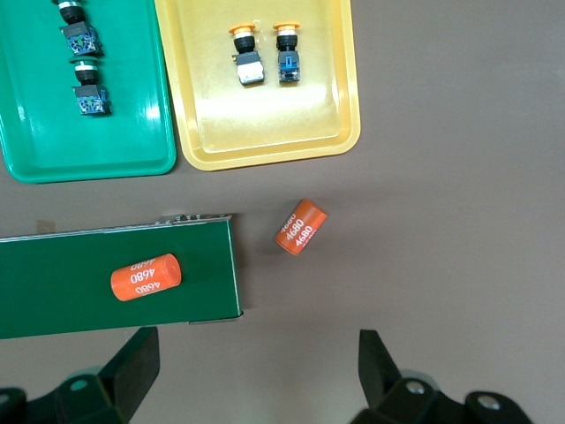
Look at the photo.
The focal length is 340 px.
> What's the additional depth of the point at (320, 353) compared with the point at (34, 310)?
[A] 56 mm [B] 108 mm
[B]
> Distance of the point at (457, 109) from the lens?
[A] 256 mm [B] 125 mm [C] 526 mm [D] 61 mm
[C]
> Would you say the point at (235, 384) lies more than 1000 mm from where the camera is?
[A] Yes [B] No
[B]
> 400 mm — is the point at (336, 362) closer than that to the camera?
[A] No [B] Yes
[A]
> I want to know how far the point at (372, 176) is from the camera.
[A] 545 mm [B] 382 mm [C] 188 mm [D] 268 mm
[A]
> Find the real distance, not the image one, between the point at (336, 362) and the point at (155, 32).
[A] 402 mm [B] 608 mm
[B]
